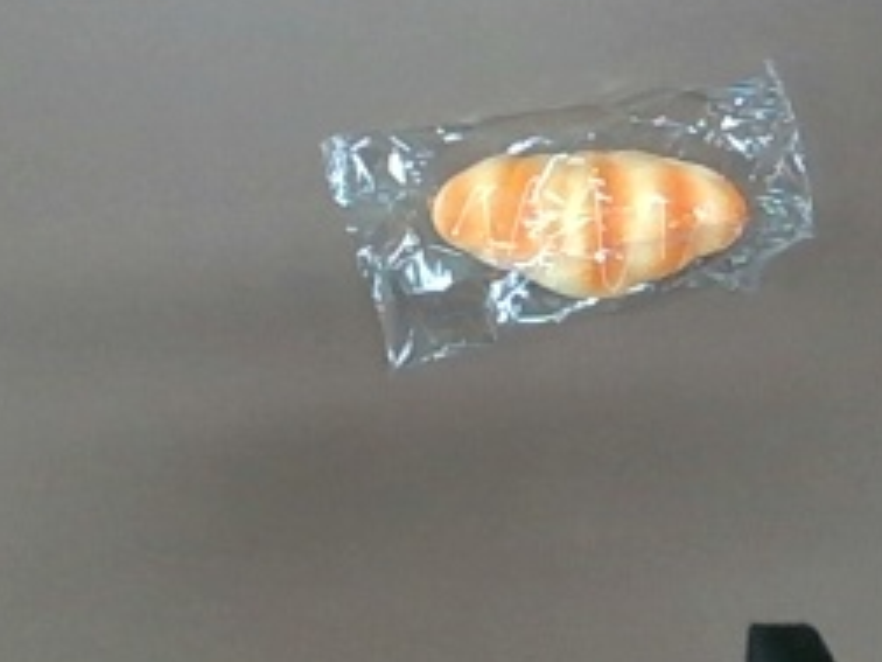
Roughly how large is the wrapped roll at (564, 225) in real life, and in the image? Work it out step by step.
True span ≈ 13.1 cm
Edges: (432, 225), (743, 225)
Apparent span = 743 − 432 = 311 px
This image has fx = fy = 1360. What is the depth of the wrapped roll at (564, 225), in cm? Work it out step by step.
Depth = focal length × true span / apparent span = 1360 × 13.1 / 311 = 57.3 cm
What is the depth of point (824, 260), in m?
0.590
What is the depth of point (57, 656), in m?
0.598
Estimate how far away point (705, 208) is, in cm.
56.4
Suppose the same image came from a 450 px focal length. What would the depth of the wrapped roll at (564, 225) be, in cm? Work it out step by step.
Depth = focal length × true span / apparent span = 450 × 13.1 / 311 = 19.0 cm
